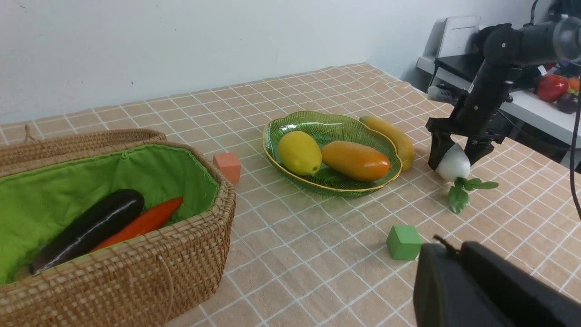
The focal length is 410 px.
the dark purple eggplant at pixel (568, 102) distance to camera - 1249 millimetres.
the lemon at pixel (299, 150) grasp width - 68 millimetres.
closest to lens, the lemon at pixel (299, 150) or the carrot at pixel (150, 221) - The carrot.
